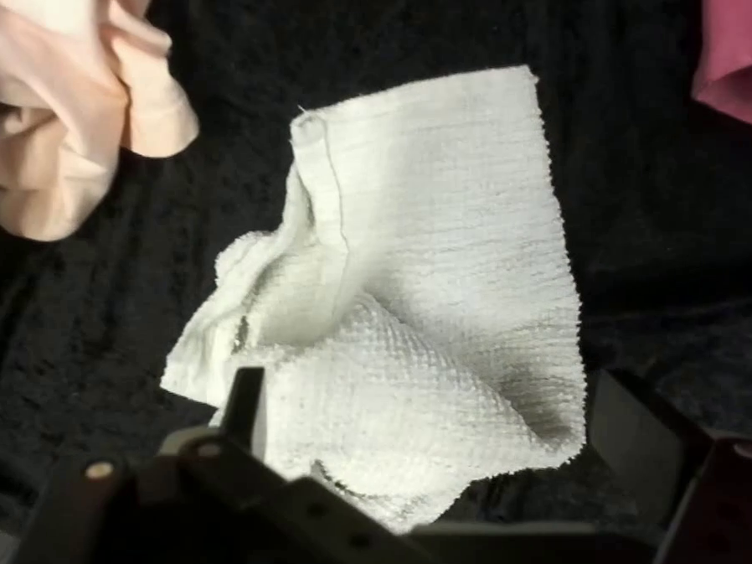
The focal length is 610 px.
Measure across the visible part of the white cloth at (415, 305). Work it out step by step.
Physical span ~ 19.8 cm
Endpoints: (171, 353), (570, 275)
Span in pixels = sqrt((570 - 171)**2 + (353 - 275)**2) = 407 px
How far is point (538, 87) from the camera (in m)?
0.26
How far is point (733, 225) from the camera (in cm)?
26.4
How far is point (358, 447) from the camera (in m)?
0.27
